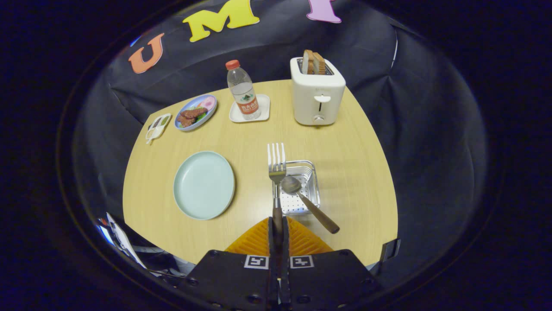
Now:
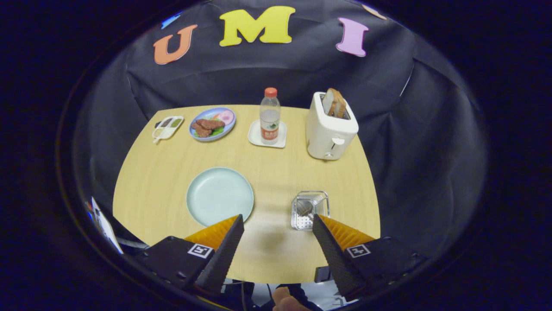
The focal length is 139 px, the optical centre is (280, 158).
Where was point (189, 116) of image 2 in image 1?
[175, 111]
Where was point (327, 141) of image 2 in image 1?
[311, 101]
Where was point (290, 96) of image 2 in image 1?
[273, 71]
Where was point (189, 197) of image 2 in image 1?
[176, 188]
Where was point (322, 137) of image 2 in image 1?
[302, 97]
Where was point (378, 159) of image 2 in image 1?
[386, 127]
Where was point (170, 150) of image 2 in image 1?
[161, 146]
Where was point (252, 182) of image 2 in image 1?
[235, 162]
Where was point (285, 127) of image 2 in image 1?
[268, 100]
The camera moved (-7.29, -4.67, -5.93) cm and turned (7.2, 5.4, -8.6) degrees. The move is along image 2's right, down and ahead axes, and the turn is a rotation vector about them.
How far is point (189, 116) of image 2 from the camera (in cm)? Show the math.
Same point in image 1: (175, 111)
Lens distortion: too large to triangulate
Depth by eye: about 56.6 cm
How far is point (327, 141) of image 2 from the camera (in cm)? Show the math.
Same point in image 1: (311, 101)
Lens distortion: too large to triangulate
Depth by eye: about 37.9 cm
